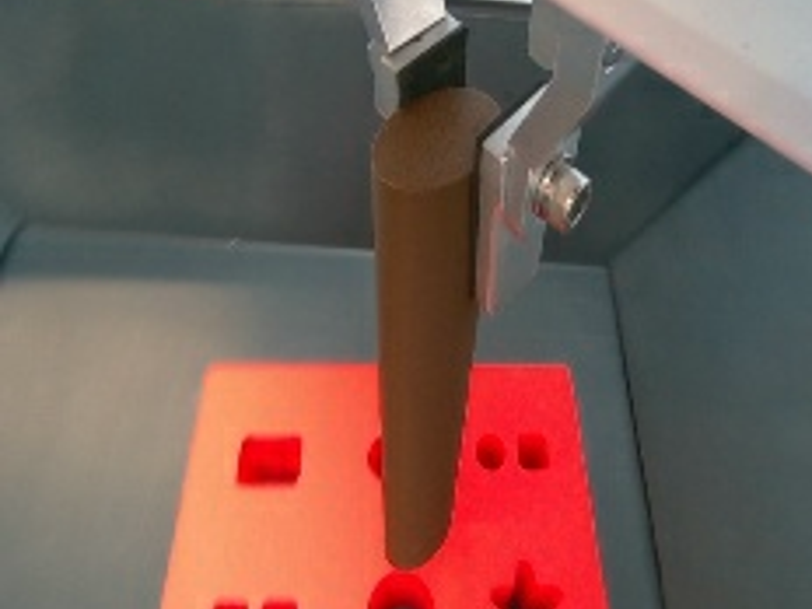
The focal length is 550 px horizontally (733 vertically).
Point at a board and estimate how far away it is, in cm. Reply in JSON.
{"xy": [316, 561], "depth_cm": 28.8}
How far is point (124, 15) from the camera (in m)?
0.36
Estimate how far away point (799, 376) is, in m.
0.32
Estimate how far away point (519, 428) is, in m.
0.33
